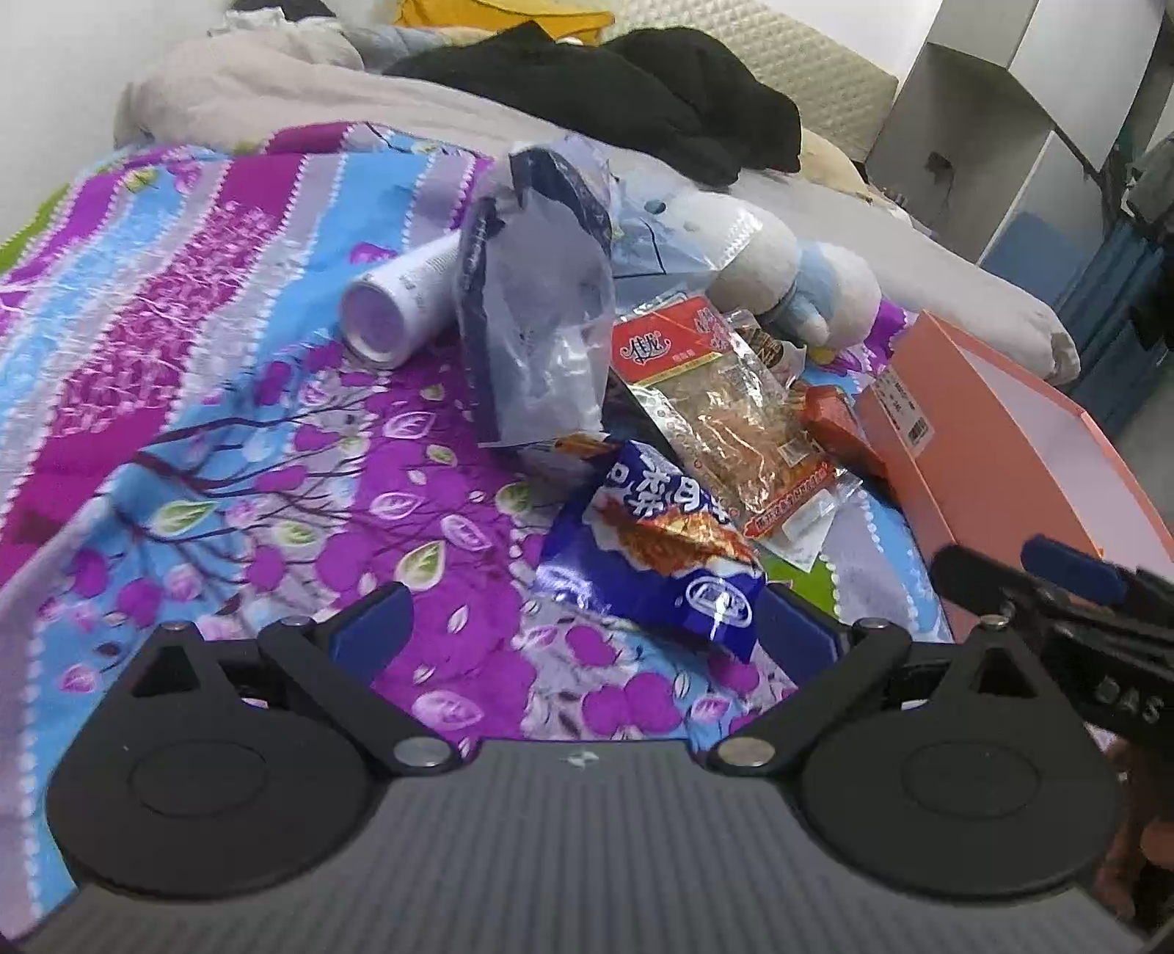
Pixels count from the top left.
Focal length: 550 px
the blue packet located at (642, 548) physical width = 10cm
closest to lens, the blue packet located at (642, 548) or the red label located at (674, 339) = the blue packet
